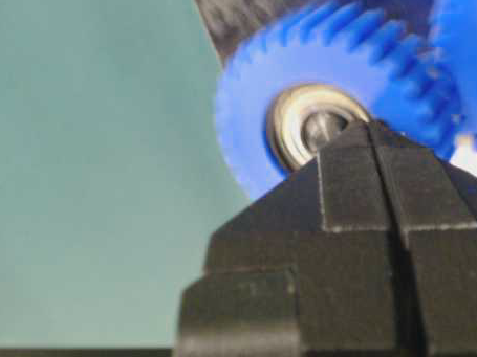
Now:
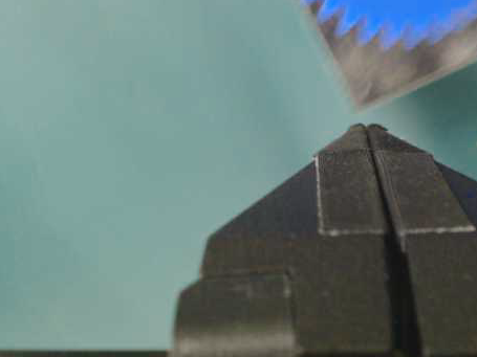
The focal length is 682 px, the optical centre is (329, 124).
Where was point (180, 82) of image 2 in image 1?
[127, 154]
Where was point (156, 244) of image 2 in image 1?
[97, 291]
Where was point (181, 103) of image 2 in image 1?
[127, 173]
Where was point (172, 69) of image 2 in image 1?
[119, 141]
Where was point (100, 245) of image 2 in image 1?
[41, 284]
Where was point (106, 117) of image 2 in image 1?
[51, 175]
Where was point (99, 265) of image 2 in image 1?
[40, 301]
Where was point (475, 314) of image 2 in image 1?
on the gripper
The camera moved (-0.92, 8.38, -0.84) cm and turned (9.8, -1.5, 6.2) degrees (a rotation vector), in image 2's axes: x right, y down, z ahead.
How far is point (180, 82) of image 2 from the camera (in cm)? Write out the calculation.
In image 1: (127, 154)
Lens distortion: small
Corrected for the turn = (127, 154) rotated by (-9.8, 1.5, -6.2) degrees = (152, 293)
Disparity in y = 293 − 82 = 211 px
Pixels from centre = 293 − 124 = 169 px
Depth = (focal length × move down − pixels from centre × move ahead) ÷ disparity = (682 × 8.38 − 169 × (-0.84)) ÷ 211 = (5715.16 − (-141.96)) ÷ 211 = 5857.12 ÷ 211 = 27.8 cm
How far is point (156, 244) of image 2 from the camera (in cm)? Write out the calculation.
In image 1: (97, 291)
Lens distortion: small
Corrected for the turn = (97, 291) rotated by (-9.8, 1.5, -6.2) degrees = (130, 444)
Disparity in y = 444 − 244 = 200 px
Pixels from centre = 444 − 124 = 320 px
Depth = (focal length × move down − pixels from centre × move ahead) ÷ disparity = (682 × 8.38 − 320 × (-0.84)) ÷ 200 = (5715.16 − (-268.8)) ÷ 200 = 5983.96 ÷ 200 = 29.9 cm
